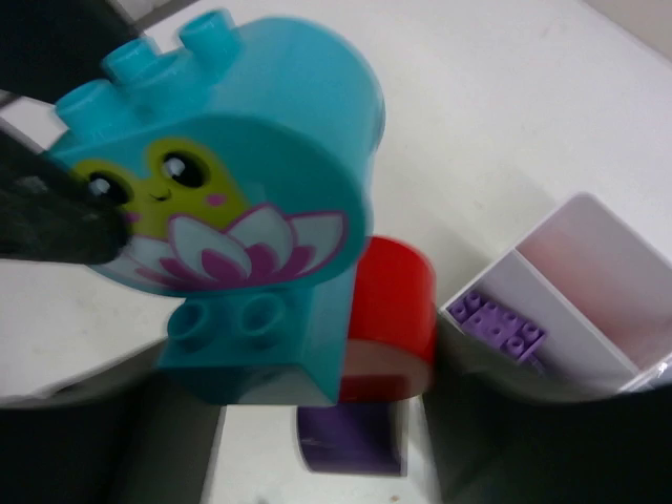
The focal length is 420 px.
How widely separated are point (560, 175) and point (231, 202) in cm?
39.7

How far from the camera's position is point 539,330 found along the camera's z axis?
0.877ft

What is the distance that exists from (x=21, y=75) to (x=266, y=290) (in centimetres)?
7.1

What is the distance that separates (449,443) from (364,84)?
8.1 centimetres

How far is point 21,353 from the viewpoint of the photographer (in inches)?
13.69

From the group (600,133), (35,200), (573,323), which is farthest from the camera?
(600,133)

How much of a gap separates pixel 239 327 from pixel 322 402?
23mm

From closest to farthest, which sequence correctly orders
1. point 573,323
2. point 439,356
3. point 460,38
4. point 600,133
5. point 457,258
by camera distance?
point 439,356, point 573,323, point 457,258, point 600,133, point 460,38

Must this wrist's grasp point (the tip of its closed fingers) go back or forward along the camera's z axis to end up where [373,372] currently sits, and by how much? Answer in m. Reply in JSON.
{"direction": "back", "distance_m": 0.045}

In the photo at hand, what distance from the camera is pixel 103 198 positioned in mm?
68

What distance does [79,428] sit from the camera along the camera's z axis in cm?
5.8

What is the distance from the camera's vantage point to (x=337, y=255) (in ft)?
0.238

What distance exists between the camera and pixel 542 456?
5.5cm

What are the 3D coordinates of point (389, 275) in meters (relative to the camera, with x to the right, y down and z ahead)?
(0.013, 0.005, 0.103)

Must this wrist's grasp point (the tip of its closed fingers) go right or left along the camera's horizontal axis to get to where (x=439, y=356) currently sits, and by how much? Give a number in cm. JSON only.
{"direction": "right", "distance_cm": 3.1}

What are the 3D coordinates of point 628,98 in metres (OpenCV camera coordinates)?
(0.292, -0.158, 0.412)

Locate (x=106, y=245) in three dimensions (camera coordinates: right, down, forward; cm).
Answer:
(-4.0, -0.2, 7.1)

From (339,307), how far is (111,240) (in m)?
0.044

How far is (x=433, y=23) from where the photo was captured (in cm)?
45.7

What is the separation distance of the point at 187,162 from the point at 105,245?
24 mm

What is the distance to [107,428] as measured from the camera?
6.5 cm

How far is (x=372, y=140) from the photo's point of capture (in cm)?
7.4

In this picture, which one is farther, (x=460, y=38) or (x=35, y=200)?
(x=460, y=38)

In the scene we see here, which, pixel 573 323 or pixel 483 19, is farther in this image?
pixel 483 19

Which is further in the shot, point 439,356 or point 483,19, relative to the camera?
point 483,19

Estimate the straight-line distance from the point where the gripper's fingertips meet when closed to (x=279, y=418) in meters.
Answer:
0.208

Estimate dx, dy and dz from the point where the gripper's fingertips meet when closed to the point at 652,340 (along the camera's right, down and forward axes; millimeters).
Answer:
(185, 30, 86)
